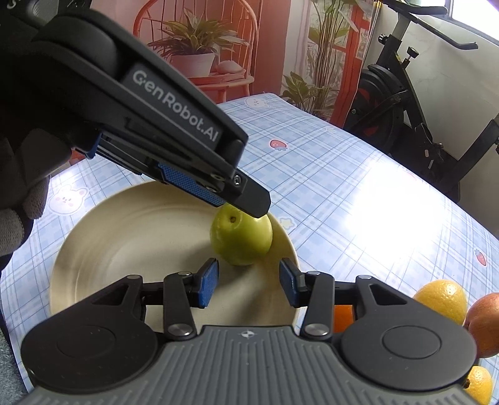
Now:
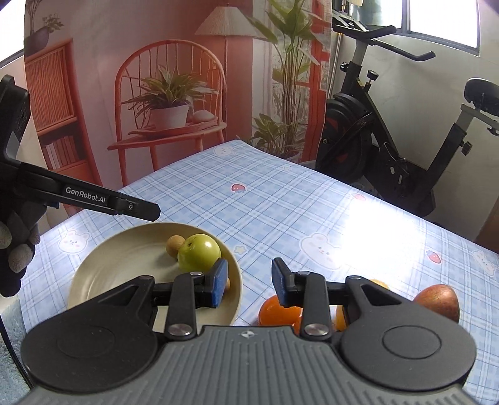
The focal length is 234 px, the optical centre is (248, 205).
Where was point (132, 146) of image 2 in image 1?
hidden
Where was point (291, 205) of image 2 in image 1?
[341, 173]
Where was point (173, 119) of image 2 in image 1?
[196, 68]
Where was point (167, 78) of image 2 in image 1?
[193, 23]
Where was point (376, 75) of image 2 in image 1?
[416, 53]
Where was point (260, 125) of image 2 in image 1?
[290, 84]
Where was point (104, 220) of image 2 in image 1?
[107, 172]
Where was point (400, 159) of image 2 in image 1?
[435, 144]
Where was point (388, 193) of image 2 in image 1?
hidden
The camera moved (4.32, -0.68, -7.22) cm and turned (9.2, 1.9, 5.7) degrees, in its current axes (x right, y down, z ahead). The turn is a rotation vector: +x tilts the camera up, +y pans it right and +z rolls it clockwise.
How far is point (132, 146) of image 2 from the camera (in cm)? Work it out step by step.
In image 1: hidden, so can't triangulate
Depth by eye: about 77.0 cm
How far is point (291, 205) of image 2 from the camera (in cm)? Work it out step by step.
In image 1: (341, 173)
Lens distortion: too large to triangulate
Depth by eye: about 37.1 cm
